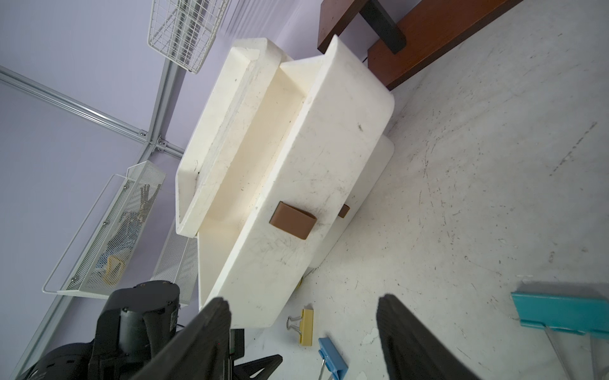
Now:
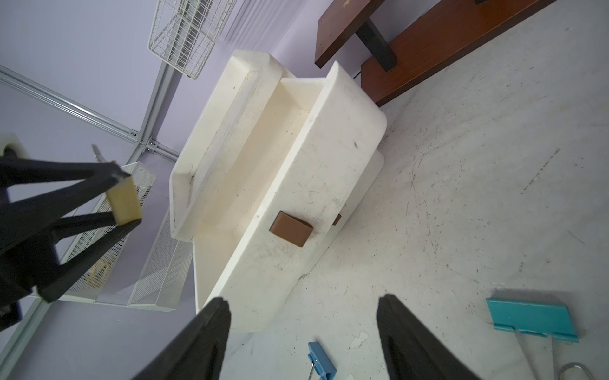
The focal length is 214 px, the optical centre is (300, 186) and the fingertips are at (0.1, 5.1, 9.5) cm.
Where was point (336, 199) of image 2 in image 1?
[340, 188]
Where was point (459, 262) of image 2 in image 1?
[479, 252]
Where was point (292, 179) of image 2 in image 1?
[292, 166]
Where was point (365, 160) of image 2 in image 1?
[371, 145]
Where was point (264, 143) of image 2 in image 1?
[265, 134]
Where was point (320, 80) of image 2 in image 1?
[318, 58]
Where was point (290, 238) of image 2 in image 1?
[292, 230]
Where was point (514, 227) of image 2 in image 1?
[542, 213]
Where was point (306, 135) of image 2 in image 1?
[304, 117]
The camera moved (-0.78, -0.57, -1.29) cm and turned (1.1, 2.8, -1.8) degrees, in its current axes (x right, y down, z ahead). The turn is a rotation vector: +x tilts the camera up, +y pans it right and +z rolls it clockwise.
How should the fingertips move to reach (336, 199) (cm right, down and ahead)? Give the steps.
Same point in image 1: (340, 188)
Lens distortion: small
Without the rotation = (340, 188) rotated by (-1.1, -2.8, 1.8) degrees = (329, 193)
Disparity in x = 329 - 336 = -7 px, too small to triangulate
Estimated depth ≈ 20.9 cm
Right of the camera = (x - centre x) · depth / focal length = (336 - 300) · 20.9 / 214 = 3.5 cm
Down from the camera = (y - centre y) · depth / focal length = (199 - 186) · 20.9 / 214 = 1.3 cm
Offset = (right, down, depth) - fingertips = (3.5, 1.3, 20.9) - (0.1, 5.1, 9.5) = (3.4, -3.8, 11.4) cm
Between the fingers? no
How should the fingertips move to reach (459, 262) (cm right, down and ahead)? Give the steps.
Same point in image 1: (479, 252)
Lens distortion: small
Without the rotation = (479, 252) rotated by (-1.1, -2.8, 1.8) degrees = (461, 259)
Disparity in y = 259 - 262 = -3 px, too small to triangulate
Estimated depth ≈ 25.1 cm
Right of the camera ≈ 18.7 cm
Down from the camera ≈ 8.3 cm
Offset = (right, down, depth) - fingertips = (18.7, 8.3, 25.1) - (0.1, 5.1, 9.5) = (18.6, 3.2, 15.6) cm
Between the fingers? no
